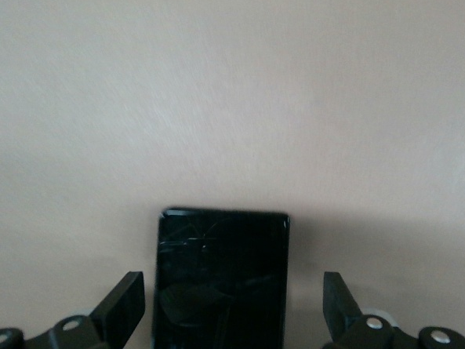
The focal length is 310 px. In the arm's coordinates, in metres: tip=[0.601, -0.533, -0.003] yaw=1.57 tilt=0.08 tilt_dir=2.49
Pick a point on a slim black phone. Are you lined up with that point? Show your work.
Slim black phone: pixel (222, 259)
Where the gripper would land: (234, 279)
Offset right in the image ≈ -0.005 m
Offset up in the image ≈ 0.014 m
Image right, in the arm's axes = (cos(yaw), sin(yaw)) = (cos(1.57), sin(1.57)) = (0.001, 1.000)
Image up, in the arm's axes = (-sin(yaw), cos(yaw)) = (-1.000, 0.001)
Move = offset right * image right + offset up * image up = -0.005 * (0.001, 1.000) + 0.014 * (-1.000, 0.001) = (-0.014, -0.005) m
Goal = tip + move = (0.601, -0.533) + (-0.014, -0.005) = (0.587, -0.538) m
Distance to move = sqrt((-0.014)^2 + (-0.005)^2) = 0.015 m
Lined up (within 0.02 m)? 0.015 < 0.02, so yes
